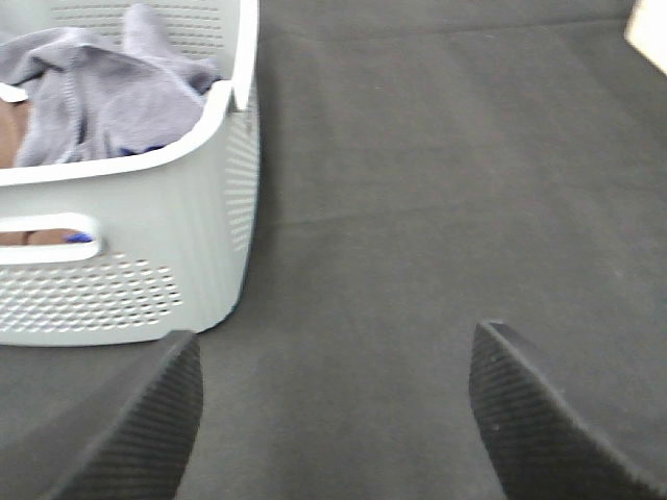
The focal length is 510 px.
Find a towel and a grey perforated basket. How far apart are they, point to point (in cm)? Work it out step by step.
Towel: at (104, 95), depth ≈ 43.5 cm
Grey perforated basket: at (155, 240), depth ≈ 29.6 cm
Difference across the image ≈ 14.8 cm
Depth difference = 43.5 − 29.6 = 13.9 cm
Distance = √(difference across the image² + depth difference²) = √(14.8² + 13.9²) = 20.3 cm
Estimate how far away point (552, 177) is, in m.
0.523
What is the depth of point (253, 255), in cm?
45.1
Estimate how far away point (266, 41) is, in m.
0.683
